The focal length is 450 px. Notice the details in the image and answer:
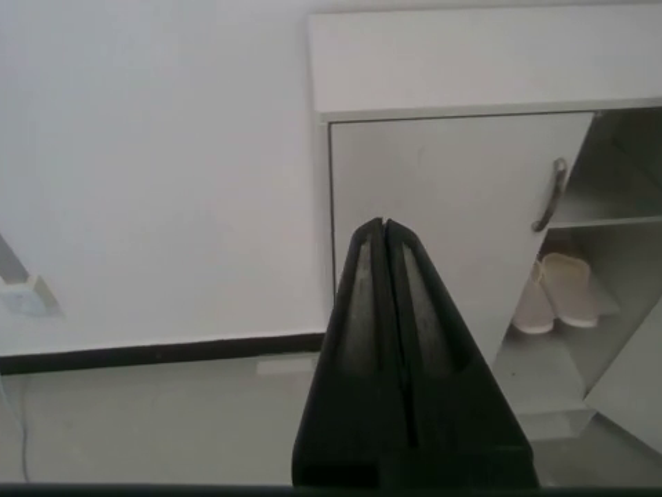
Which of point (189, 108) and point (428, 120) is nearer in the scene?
point (428, 120)

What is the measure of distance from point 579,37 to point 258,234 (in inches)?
23.74

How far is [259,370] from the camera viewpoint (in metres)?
1.12

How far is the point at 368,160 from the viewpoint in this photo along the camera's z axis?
0.42m

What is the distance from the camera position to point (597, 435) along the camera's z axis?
1.00 meters

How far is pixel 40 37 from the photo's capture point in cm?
61.8

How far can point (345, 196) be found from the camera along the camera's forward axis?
442mm

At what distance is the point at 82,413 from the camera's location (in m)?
1.06

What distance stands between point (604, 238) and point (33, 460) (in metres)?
1.27

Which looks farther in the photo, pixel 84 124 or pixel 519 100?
pixel 84 124

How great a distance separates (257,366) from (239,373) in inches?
1.80

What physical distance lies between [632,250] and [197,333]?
3.001 ft

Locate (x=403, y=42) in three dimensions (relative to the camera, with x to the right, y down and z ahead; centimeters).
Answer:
(7.9, -22.5, 49.2)

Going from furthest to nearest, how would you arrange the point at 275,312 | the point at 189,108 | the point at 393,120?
the point at 275,312
the point at 189,108
the point at 393,120

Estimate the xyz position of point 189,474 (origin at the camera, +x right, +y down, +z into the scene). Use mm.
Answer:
(-302, 482, 964)

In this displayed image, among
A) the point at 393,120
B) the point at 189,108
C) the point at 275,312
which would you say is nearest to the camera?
the point at 393,120

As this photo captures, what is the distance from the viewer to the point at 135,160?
750 millimetres

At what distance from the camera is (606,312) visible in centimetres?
79.4

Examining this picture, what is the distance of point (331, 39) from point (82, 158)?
0.47 meters

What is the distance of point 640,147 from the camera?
728mm

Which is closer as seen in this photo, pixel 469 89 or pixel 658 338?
pixel 469 89

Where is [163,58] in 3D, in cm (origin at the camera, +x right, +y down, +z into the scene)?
(-23.5, -26.7, 64.4)

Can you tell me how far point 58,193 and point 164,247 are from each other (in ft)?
0.65
